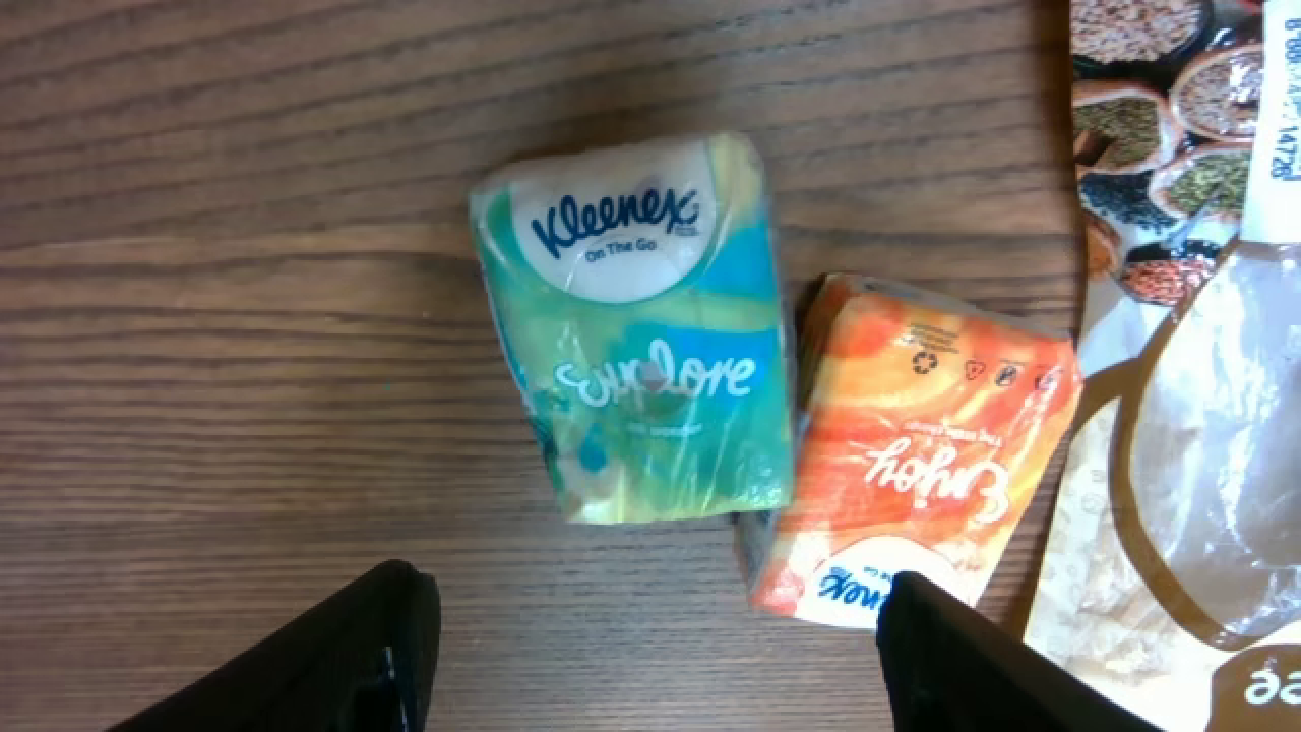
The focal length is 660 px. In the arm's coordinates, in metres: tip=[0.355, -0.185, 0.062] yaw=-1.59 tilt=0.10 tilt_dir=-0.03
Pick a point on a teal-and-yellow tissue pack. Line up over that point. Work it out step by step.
Teal-and-yellow tissue pack: at (621, 230)
Where the gripper would land: (648, 468)
Error right in the picture ≈ -0.005 m
Error up in the picture ≈ 0.047 m
Picture right, in the arm's axes = (cos(yaw), sin(yaw)) = (cos(-1.59), sin(-1.59)) = (-0.019, -1.000)
Picture up, in the arm's axes = (-sin(yaw), cos(yaw)) = (1.000, -0.019)
Move = error right · picture right + error up · picture up = -0.005 · (-0.019, -1.000) + 0.047 · (1.000, -0.019) = (0.047, 0.004) m
New position = tip + move = (0.355, -0.185) + (0.047, 0.004) = (0.402, -0.181) m
Distance to move = √(0.047² + 0.004²) = 0.047 m
Lined up before the move (within 0.02 m)? 0.047 ≥ 0.02, so no
